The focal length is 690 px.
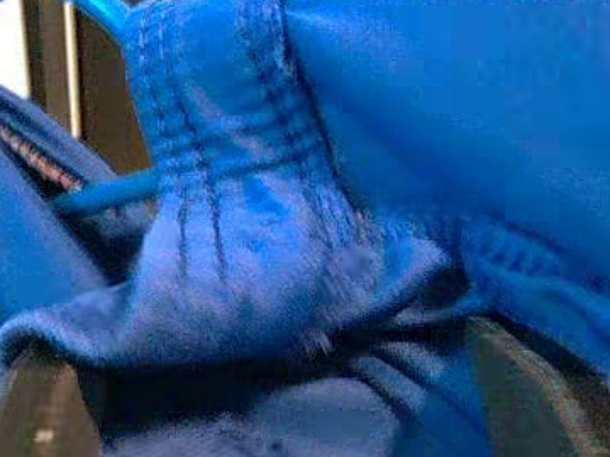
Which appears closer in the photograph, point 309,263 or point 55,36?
point 309,263

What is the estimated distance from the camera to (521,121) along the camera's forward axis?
0.102 m

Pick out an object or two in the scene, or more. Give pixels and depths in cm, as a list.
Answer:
- garment (370,352): 12.4 cm

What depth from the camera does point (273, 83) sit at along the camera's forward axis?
0.116m

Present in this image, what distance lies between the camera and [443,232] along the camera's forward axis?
0.119 meters

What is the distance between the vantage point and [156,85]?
0.388 ft

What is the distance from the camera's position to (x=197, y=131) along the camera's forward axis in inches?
4.60

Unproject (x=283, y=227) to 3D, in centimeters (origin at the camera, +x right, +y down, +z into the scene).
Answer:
(-0.4, 0.0, 11.6)

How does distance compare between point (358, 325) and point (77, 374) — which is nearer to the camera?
point (77, 374)

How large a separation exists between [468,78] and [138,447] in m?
0.075

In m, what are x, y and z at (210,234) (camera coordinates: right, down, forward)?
(-0.016, 0.001, 0.113)

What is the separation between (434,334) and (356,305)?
0.046 feet

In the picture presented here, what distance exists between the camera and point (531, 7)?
0.098 m

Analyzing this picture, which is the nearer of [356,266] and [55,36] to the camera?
[356,266]

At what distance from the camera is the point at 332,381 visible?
12.2 centimetres

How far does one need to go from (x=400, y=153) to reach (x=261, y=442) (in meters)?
0.053

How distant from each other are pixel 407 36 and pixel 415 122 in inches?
0.53

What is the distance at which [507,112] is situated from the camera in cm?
10.3
